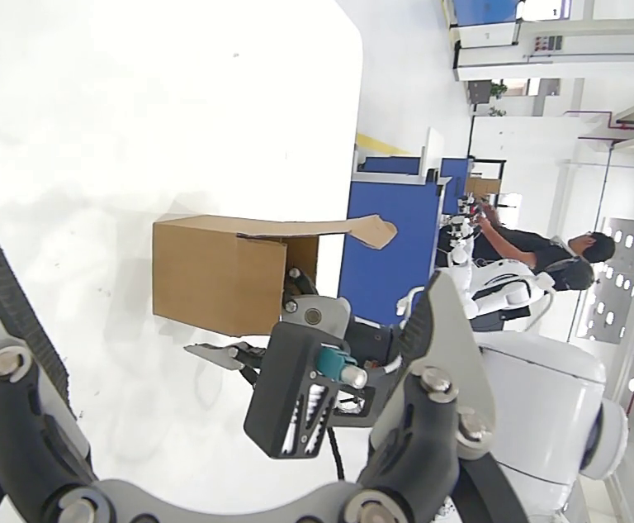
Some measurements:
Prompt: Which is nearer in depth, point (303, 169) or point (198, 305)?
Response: point (198, 305)

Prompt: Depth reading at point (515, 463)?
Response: 26.5 centimeters

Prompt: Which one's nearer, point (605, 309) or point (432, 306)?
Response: point (432, 306)

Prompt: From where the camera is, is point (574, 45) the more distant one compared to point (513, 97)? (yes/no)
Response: no

